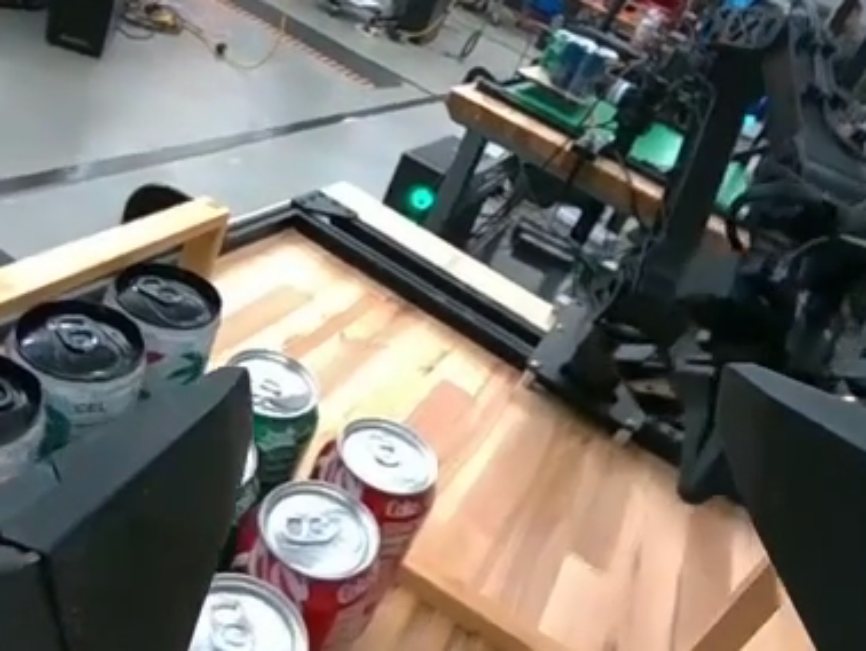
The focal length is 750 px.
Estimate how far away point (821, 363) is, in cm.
42.4
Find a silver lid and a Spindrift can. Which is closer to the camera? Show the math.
Silver lid: pixel (315, 521), depth ≈ 33.7 cm
Spindrift can: pixel (161, 292), depth ≈ 37.4 cm
Comparison: 33.7 < 37.4
Closer to the camera: silver lid
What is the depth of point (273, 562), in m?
0.314
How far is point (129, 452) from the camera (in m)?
0.076
